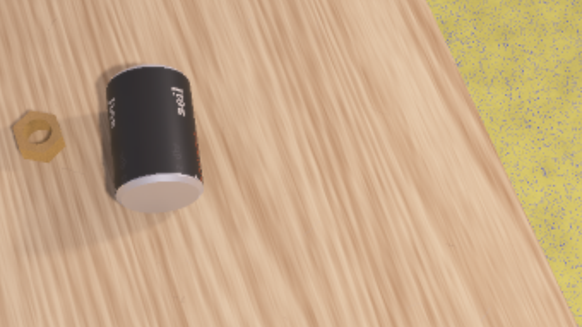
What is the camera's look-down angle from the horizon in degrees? 64
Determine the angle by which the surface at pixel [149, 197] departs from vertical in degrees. 0
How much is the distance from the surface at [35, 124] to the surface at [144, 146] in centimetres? 13.0
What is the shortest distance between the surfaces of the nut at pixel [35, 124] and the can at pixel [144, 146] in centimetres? 4.4
